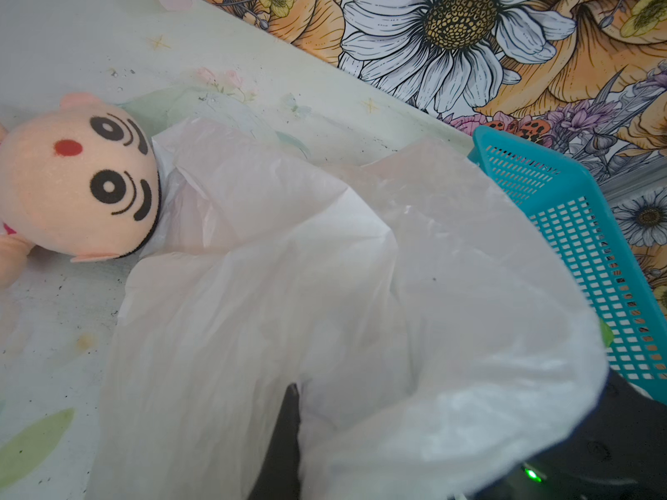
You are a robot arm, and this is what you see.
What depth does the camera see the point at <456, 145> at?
~581 millimeters.

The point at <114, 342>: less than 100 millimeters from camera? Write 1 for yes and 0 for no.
0

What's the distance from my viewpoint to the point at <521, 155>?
~455 millimeters.

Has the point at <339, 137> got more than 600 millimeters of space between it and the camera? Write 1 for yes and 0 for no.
0

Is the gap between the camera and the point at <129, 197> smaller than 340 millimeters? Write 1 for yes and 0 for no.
1

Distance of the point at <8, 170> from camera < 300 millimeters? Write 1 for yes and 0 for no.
1

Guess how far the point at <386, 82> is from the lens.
~535 millimeters.

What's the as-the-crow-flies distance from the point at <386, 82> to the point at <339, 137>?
~190 millimeters.

